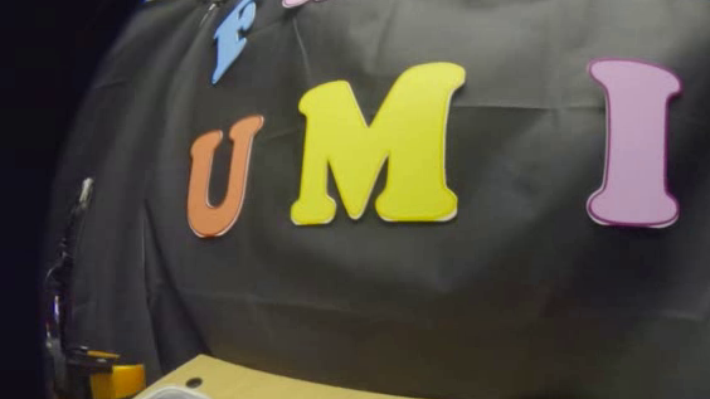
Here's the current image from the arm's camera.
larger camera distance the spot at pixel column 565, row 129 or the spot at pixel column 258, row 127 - The spot at pixel column 258, row 127.
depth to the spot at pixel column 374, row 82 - 0.82m.
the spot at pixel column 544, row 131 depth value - 0.66m.
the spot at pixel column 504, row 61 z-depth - 0.71m.
